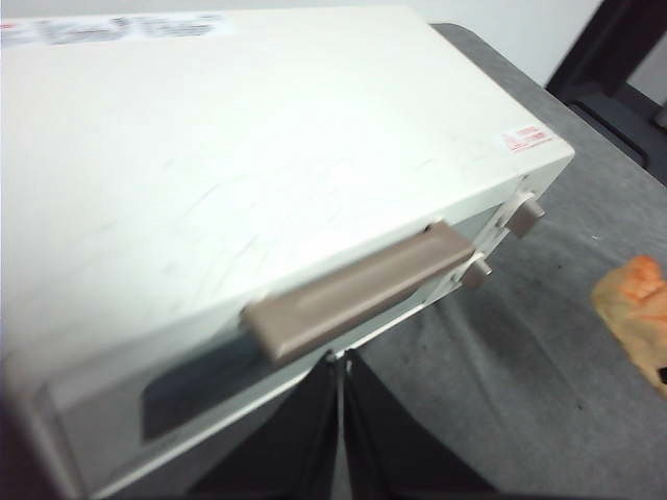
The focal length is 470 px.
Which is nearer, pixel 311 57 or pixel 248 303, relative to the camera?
pixel 248 303

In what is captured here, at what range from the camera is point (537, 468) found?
41.2 cm

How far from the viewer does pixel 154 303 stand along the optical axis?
0.579 feet

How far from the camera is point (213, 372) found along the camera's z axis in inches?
9.63

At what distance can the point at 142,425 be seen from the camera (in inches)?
9.57

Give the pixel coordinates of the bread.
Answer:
[633,317]

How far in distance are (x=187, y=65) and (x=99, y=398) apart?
0.19 meters

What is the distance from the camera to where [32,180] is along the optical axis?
0.636 feet

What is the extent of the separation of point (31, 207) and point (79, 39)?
0.418ft

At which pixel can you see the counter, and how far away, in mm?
(521, 354), 489 mm

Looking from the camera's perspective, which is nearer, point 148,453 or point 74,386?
point 74,386

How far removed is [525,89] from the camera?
0.92 m

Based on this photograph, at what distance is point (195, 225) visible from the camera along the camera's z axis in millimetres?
203

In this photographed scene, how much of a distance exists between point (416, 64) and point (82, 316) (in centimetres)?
29.5

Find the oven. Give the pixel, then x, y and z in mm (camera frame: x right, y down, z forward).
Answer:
[239,155], at (-52, -48, 239)

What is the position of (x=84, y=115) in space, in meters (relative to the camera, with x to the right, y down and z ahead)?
(-0.121, -0.064, 0.225)

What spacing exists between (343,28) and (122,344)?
295 millimetres

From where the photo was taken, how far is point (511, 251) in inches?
23.31

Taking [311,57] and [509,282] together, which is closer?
[311,57]

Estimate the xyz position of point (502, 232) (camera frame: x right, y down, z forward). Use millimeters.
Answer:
(140, -15, 411)
